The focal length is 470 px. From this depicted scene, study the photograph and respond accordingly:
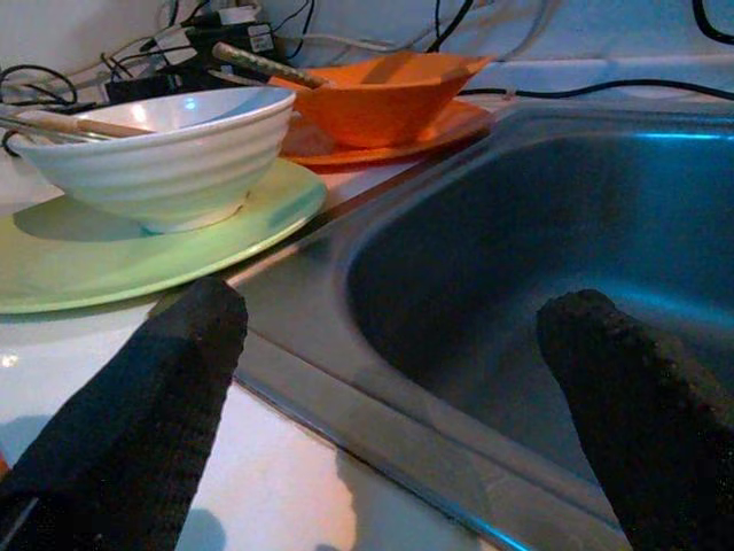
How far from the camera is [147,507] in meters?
0.06

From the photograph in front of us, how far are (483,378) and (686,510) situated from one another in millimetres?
328

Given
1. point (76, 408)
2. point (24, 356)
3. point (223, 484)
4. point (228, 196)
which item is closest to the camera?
point (76, 408)

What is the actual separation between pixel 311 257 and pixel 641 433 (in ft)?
0.63

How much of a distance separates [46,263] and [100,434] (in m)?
0.26

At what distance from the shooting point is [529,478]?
0.397ft

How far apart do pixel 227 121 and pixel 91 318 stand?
0.12m

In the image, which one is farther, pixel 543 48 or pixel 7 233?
pixel 543 48

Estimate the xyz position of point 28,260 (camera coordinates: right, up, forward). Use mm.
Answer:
(-199, 6, 268)

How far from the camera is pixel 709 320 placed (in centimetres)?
39.1

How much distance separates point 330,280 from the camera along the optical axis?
22.7 centimetres

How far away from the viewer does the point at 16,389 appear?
18.2 centimetres

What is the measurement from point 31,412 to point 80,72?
0.73m

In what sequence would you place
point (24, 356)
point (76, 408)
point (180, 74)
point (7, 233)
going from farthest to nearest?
point (180, 74), point (7, 233), point (24, 356), point (76, 408)

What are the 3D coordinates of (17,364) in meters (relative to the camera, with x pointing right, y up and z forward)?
(-0.149, -0.041, 0.195)

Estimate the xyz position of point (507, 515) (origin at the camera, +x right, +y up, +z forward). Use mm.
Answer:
(35, -61, 113)

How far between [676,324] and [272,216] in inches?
14.08

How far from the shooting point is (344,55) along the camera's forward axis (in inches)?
25.64

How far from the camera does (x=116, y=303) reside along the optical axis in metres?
0.22

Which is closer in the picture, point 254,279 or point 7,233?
point 254,279

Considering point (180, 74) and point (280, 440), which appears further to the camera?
point (180, 74)

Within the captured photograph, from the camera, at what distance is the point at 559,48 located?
47.7cm

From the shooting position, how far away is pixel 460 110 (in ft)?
1.41
